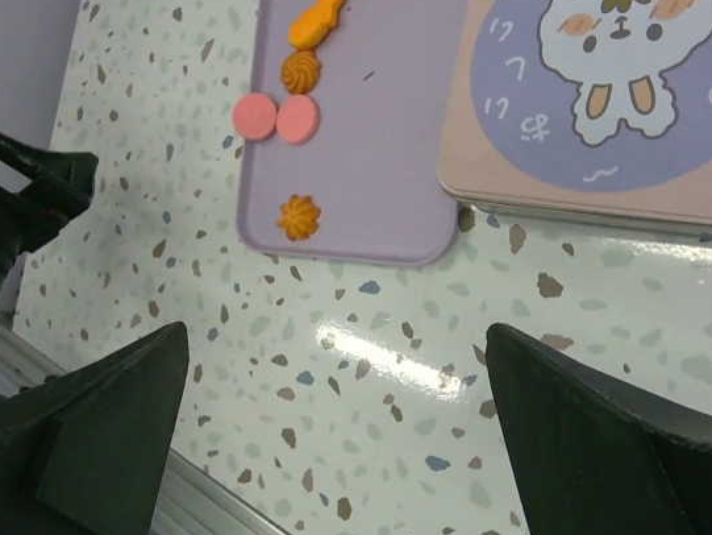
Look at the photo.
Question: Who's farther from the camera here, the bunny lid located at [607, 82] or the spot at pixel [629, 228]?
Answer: The spot at pixel [629, 228].

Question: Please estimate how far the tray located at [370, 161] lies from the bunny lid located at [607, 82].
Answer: 7.6 inches.

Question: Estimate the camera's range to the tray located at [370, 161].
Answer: 17.2 inches.

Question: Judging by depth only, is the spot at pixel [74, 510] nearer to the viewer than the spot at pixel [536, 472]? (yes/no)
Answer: Yes.

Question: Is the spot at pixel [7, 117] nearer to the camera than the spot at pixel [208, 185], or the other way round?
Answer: The spot at pixel [208, 185].

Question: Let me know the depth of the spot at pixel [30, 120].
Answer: 28.4 inches.

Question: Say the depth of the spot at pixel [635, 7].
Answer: 11.4 inches.

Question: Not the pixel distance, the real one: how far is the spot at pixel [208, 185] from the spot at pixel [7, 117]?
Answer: 15.1 inches.

